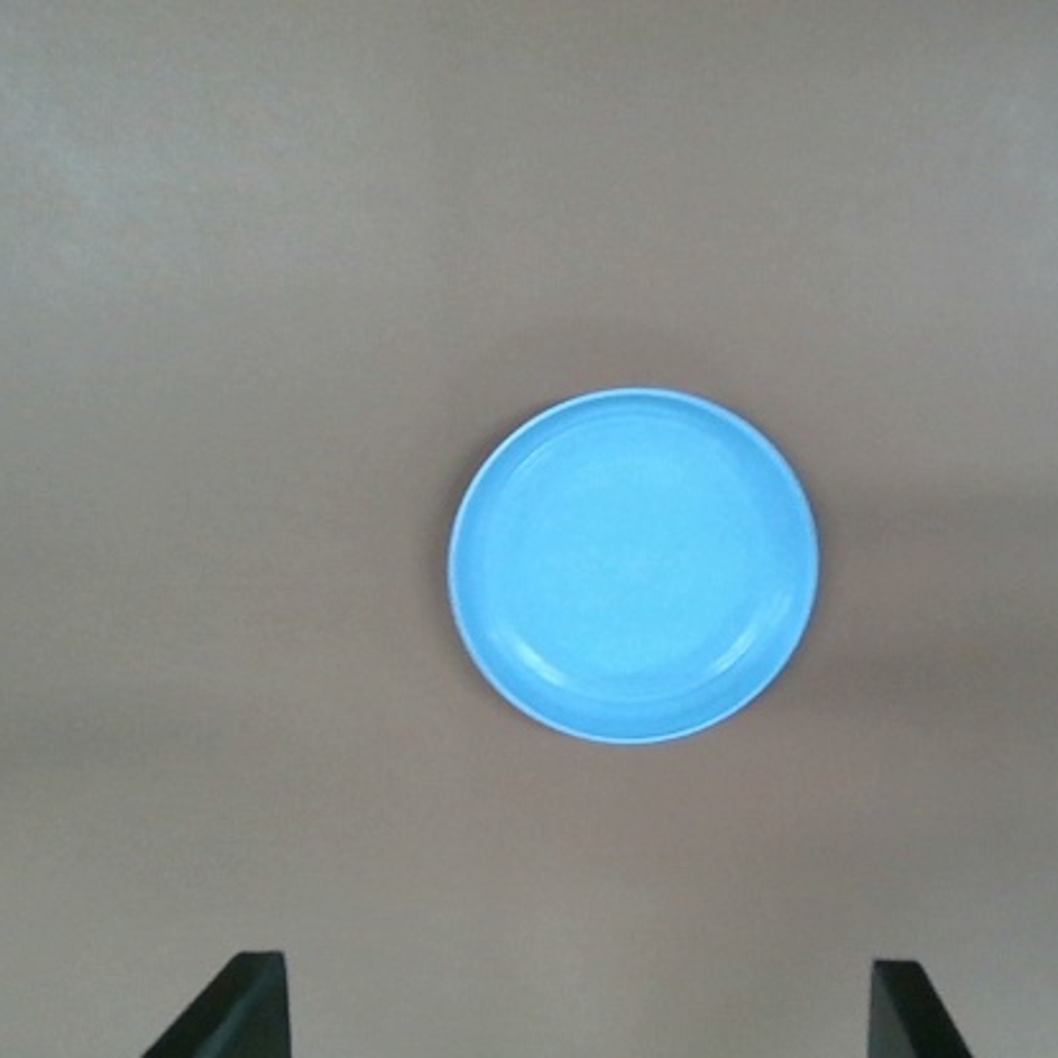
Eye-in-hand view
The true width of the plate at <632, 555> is 19.8 centimeters.
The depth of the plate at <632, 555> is 54.7 centimeters.
